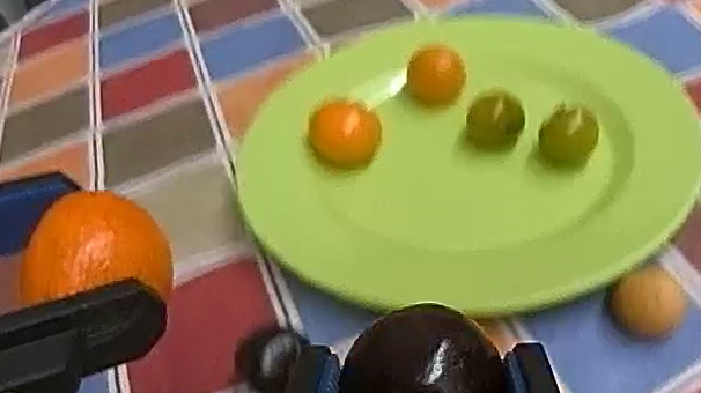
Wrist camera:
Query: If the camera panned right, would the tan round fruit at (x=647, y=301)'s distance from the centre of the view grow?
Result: No.
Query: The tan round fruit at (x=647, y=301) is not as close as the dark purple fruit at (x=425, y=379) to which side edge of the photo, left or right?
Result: Left.
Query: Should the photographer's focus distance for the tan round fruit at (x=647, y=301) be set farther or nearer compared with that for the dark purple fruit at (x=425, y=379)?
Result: Farther.
